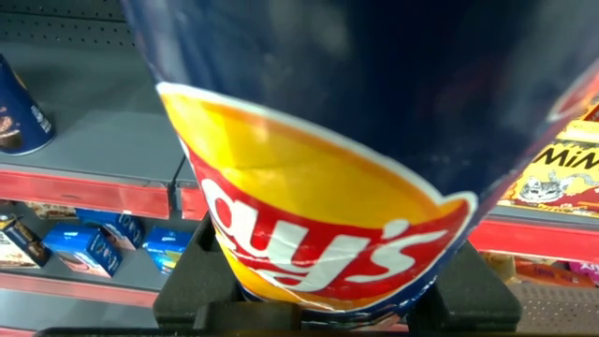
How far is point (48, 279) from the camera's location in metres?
0.659

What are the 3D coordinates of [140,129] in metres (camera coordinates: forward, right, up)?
(0.420, -0.218, 0.051)

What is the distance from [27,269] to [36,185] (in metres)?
0.451

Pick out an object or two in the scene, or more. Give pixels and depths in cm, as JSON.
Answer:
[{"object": "standing can", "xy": [19, 103], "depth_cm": 35.8}]

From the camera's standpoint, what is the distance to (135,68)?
20.36 inches

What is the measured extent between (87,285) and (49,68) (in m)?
0.447

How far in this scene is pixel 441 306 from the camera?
2.92 inches

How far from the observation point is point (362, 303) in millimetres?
72

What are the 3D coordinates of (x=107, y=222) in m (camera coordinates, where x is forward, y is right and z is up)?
(0.631, -0.399, -0.115)

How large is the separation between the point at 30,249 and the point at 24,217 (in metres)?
0.072

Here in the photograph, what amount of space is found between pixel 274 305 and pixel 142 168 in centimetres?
35.5

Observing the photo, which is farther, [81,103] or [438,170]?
[81,103]

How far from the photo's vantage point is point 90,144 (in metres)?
0.397

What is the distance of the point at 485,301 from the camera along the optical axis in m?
0.074

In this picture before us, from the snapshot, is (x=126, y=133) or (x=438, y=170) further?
(x=126, y=133)

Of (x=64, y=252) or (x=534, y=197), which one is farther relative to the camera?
(x=64, y=252)

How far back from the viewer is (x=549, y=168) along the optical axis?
0.311 meters

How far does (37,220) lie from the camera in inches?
25.52
